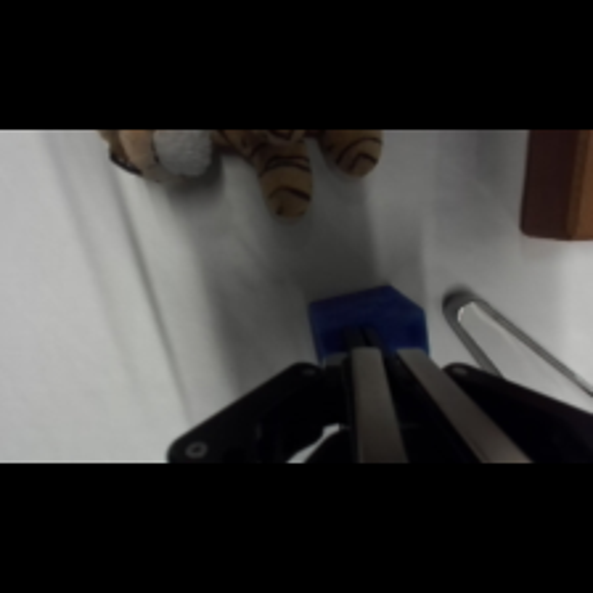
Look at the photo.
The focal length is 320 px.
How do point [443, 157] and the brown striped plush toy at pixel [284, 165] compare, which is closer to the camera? the brown striped plush toy at pixel [284, 165]
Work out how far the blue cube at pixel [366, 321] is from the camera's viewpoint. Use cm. 16.3 cm
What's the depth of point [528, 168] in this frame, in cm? 19.2 cm
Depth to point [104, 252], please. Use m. 0.198 m
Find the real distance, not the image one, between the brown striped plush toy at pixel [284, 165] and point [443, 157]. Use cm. 9.9 cm
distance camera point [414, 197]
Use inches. 7.7 in
